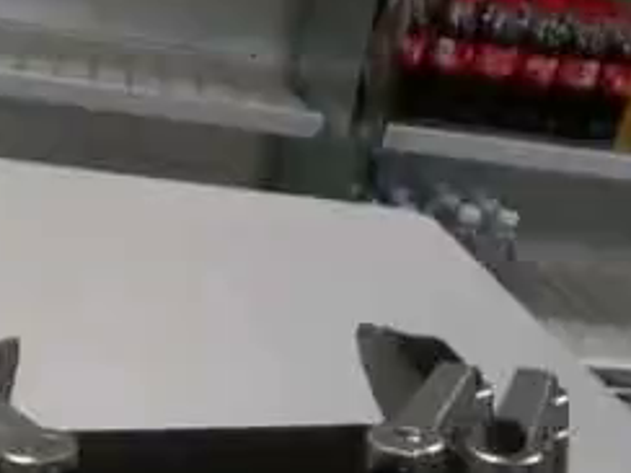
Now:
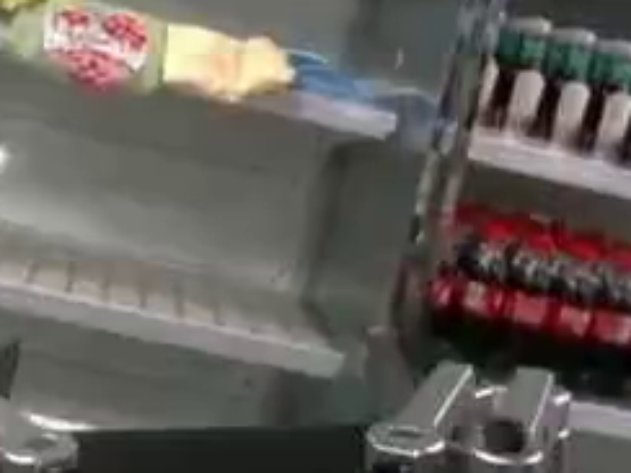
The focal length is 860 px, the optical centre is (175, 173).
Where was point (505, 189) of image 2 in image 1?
out of view
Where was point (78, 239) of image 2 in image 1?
[65, 29]
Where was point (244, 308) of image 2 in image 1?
[227, 81]
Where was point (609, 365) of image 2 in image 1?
[575, 112]
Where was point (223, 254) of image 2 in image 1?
[206, 33]
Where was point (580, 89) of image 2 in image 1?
out of view
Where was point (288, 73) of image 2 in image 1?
out of view
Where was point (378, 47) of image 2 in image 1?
out of view
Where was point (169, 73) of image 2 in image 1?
out of view
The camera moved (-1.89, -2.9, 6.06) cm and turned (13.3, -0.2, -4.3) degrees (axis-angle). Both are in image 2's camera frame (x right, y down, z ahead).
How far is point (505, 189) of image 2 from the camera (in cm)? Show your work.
In image 1: out of view, so can't triangulate
Depth by eye ≈ 158.5 cm
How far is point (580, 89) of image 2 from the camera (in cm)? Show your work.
In image 1: out of view, so can't triangulate
Depth by eye ≈ 130.4 cm
